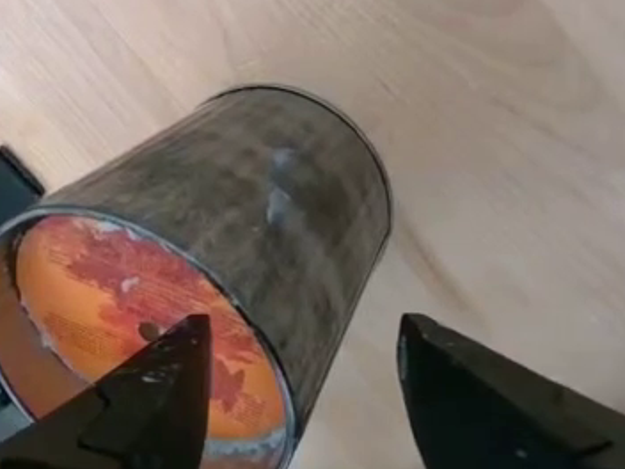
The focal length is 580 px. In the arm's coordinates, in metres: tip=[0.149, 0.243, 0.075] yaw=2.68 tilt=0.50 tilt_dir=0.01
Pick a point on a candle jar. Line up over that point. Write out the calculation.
Candle jar: at (206, 270)
Going straight down, the gripper lands at: (302, 335)
Offset right in the image: about -0.017 m
Offset up in the image: about 0.014 m
Image right, in the arm's axes = (cos(yaw), sin(yaw)) = (cos(2.68), sin(2.68)) = (-0.895, 0.445)
Image up, in the arm's axes = (-sin(yaw), cos(yaw)) = (-0.445, -0.895)
Move = offset right * image right + offset up * image up = -0.017 * (-0.895, 0.445) + 0.014 * (-0.445, -0.895) = (0.009, -0.020) m
Target = tip + move = (0.149, 0.243) + (0.009, -0.020) = (0.158, 0.223) m
Distance to move = sqrt(0.009^2 + (-0.020)^2) = 0.022 m
Already lined up (within 0.02 m)? 0.022 >= 0.02, so no
